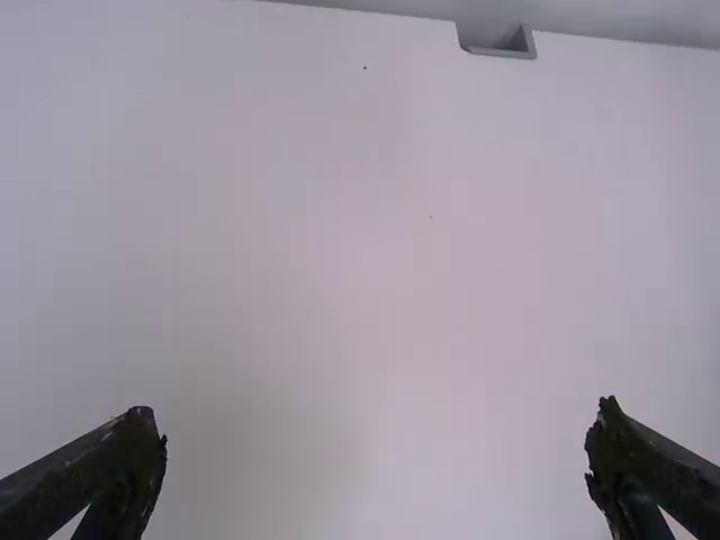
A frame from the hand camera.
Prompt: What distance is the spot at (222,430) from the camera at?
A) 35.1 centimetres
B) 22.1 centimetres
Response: B

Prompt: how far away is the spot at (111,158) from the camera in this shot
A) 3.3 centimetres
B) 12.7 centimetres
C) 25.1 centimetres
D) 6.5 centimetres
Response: C

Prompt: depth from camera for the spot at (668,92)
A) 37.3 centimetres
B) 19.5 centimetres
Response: A

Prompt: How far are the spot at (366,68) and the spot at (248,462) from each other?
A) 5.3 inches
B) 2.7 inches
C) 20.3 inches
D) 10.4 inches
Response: D

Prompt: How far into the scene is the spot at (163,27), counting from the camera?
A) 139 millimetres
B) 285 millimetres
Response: B

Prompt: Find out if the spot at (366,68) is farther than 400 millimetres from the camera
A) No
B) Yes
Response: A

